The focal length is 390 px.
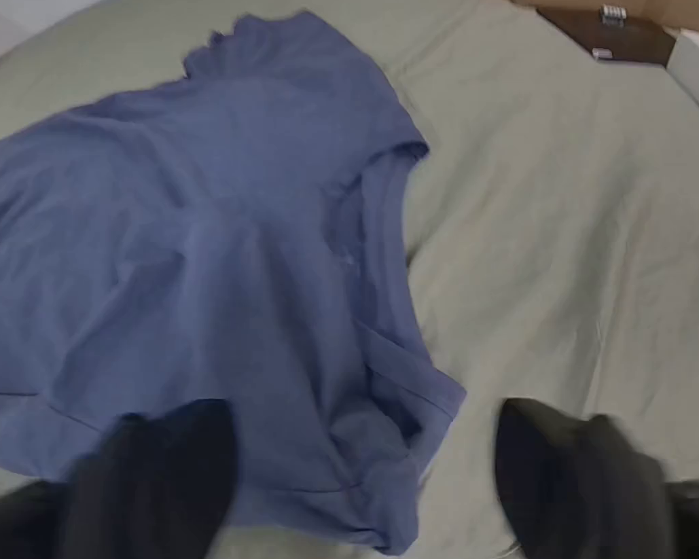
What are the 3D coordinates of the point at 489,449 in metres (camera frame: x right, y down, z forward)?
(0.074, 0.093, 0.188)

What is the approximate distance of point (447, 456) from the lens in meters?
0.189

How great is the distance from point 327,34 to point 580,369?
44.3cm

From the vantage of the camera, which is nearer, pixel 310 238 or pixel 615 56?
pixel 310 238

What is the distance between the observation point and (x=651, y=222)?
0.789 ft

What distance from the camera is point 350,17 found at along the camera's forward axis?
0.436m

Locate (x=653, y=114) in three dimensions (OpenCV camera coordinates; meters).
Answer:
(0.327, -0.169, 0.301)

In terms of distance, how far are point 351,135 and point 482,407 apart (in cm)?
23.0

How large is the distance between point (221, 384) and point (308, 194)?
14.6 centimetres

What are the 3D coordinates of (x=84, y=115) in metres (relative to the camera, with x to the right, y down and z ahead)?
(-0.350, -0.205, 0.396)

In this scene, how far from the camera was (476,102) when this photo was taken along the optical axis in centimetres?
32.2

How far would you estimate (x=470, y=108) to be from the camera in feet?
1.044

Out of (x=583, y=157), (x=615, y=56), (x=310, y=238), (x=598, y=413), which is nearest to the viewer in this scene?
(x=598, y=413)

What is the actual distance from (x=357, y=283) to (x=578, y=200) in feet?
0.597

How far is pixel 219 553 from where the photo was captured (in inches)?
6.83

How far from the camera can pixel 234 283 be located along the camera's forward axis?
22.8 cm

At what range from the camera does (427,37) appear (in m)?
0.392

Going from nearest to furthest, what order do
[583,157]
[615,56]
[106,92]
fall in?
[583,157] → [615,56] → [106,92]

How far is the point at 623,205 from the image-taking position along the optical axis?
0.250 metres

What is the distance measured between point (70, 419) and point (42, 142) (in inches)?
15.44

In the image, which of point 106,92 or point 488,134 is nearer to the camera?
point 488,134

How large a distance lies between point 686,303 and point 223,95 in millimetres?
462

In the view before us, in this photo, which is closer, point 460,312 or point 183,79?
point 460,312
